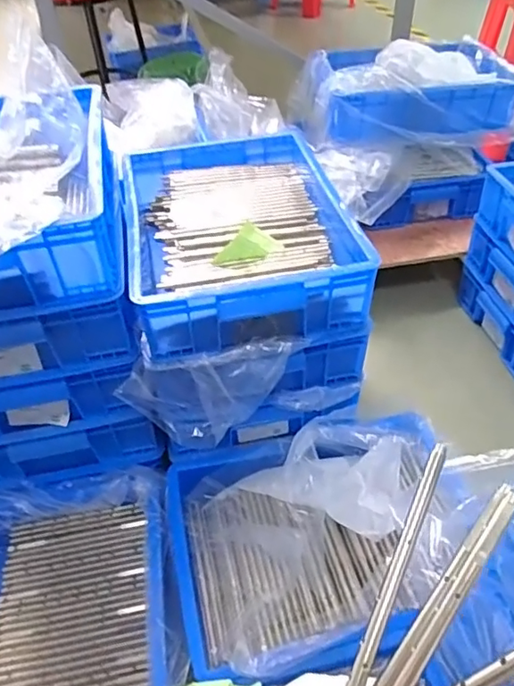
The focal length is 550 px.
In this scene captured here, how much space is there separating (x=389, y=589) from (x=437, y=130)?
1.080 m

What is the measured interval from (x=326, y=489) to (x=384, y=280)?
663 mm

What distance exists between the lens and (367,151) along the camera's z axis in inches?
44.92

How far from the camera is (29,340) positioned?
650 mm

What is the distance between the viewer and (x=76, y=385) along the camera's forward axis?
0.722 metres

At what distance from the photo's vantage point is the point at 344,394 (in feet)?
2.552

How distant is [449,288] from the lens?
123.0cm

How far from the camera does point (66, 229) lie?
1.862 ft

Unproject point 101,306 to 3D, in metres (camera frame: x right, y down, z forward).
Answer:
(-0.182, -0.042, 0.638)

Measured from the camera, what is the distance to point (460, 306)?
1.213 m

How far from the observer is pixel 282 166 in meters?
0.930

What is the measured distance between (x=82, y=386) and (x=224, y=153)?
46.4 centimetres

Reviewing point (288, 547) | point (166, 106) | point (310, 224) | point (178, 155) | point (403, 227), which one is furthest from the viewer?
point (403, 227)

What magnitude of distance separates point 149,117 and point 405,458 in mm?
819

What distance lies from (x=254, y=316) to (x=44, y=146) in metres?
0.413

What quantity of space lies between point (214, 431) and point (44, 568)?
12.46 inches

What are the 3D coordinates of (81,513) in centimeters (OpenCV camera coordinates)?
(-26.6, 25.8, 83.0)

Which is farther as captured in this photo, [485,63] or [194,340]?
[485,63]

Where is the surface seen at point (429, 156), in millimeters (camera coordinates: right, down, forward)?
(375, -404, 1187)

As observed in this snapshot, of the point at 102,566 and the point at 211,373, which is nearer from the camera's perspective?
the point at 211,373

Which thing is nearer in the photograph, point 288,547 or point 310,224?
point 288,547

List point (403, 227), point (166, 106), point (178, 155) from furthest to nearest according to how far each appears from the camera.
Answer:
point (403, 227) > point (166, 106) > point (178, 155)

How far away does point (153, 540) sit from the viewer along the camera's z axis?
737 millimetres
